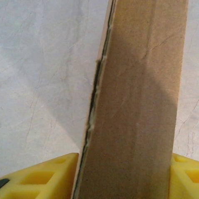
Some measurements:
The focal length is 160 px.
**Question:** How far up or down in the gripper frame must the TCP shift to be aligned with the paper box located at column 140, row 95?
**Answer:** 43 millimetres up

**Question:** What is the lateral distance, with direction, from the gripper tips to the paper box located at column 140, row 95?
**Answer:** 9 millimetres to the right

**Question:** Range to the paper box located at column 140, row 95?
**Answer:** 72 millimetres

